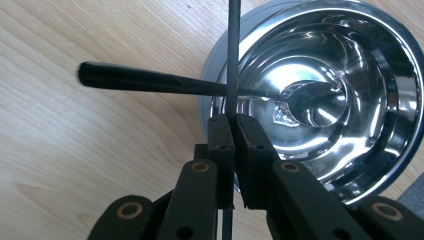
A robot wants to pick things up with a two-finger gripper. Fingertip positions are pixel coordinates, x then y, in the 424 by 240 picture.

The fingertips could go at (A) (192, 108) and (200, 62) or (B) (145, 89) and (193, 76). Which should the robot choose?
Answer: A

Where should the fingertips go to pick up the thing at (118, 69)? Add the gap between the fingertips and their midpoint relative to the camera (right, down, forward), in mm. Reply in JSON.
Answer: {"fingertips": [[159, 113], [169, 49]], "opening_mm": 32, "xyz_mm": [-24, -19, 109]}

